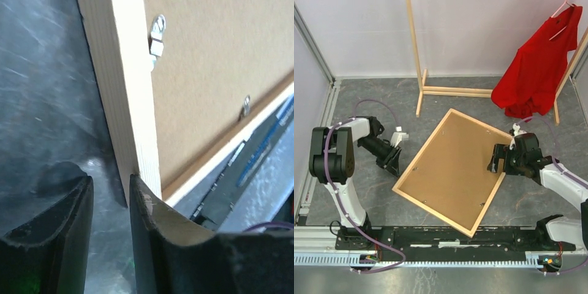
1. Camera-to-wooden rail seen at (121, 92) range? Use inches. Roughly is fine.
5
